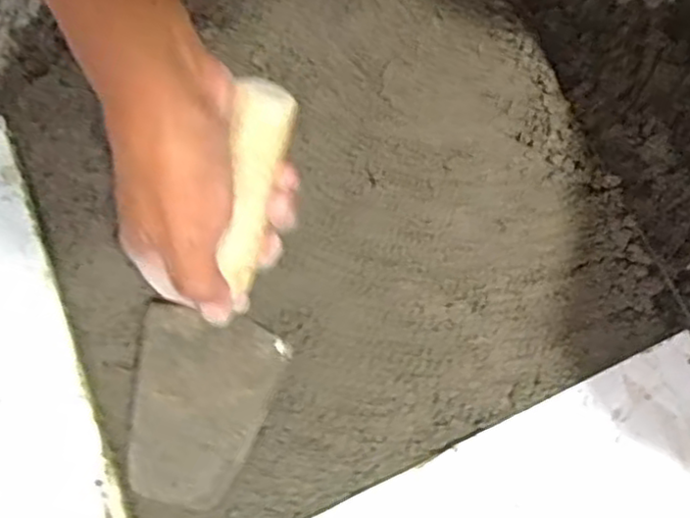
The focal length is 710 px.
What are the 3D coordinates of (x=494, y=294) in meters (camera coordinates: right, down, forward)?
(0.109, 0.026, 0.493)

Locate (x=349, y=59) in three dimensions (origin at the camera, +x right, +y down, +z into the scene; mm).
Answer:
(10, -156, 571)

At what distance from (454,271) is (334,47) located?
208mm

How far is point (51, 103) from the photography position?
643 mm

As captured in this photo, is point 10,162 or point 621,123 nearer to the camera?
point 621,123

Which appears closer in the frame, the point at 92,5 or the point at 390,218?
the point at 92,5

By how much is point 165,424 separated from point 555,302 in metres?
0.276

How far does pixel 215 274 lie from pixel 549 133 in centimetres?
26.1

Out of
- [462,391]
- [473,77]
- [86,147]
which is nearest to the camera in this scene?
[462,391]

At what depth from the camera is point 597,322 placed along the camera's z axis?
469 mm

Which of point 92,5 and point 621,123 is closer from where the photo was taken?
point 92,5

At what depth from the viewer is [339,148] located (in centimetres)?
55.6

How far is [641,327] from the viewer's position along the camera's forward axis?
461mm

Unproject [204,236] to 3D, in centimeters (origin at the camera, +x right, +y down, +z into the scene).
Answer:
(-6.4, -1.1, 37.2)

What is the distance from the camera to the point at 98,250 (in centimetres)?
60.0

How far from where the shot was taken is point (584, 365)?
1.512 ft

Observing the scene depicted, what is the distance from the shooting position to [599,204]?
1.591 ft

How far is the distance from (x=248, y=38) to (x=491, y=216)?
249mm

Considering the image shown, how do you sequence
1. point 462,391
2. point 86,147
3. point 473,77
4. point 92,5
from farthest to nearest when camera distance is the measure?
1. point 86,147
2. point 473,77
3. point 462,391
4. point 92,5

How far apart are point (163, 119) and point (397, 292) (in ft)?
0.733

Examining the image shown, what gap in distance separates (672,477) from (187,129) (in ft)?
1.166

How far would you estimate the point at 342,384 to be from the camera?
0.510 meters

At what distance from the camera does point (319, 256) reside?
53.8cm
